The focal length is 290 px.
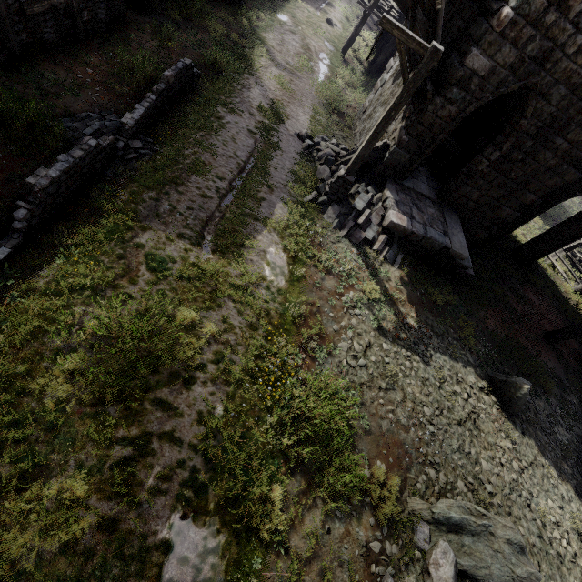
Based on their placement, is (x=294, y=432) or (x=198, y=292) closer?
(x=294, y=432)

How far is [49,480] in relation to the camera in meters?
3.64

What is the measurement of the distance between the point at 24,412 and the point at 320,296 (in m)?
5.88

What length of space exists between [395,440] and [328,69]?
19778mm

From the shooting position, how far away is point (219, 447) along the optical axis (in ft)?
15.1

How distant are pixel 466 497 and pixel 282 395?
4.64 m

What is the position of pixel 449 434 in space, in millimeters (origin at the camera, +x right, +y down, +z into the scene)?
(3800, 3430, 6969)

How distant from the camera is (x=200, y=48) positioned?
12.1m

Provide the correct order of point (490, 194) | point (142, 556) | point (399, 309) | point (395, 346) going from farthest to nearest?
point (490, 194)
point (399, 309)
point (395, 346)
point (142, 556)

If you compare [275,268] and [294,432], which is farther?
[275,268]

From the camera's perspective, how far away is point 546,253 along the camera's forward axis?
14547 mm

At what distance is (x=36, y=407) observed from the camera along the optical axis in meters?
3.95

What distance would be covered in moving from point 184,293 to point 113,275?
1.26 meters

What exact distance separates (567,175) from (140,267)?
44.2 feet

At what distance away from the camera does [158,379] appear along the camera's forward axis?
4.80 meters

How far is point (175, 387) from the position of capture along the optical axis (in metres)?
4.84

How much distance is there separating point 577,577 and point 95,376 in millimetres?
10916

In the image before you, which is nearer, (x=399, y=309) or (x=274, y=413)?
(x=274, y=413)

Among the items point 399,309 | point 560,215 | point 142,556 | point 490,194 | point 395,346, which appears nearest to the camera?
point 142,556

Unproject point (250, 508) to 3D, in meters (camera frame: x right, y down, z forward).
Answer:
(-0.60, 3.25, 4.34)

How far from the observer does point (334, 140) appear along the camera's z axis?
1222 cm

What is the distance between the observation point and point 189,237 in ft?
21.8

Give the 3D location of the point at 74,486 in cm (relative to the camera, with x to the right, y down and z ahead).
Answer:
(-274, 246, 367)
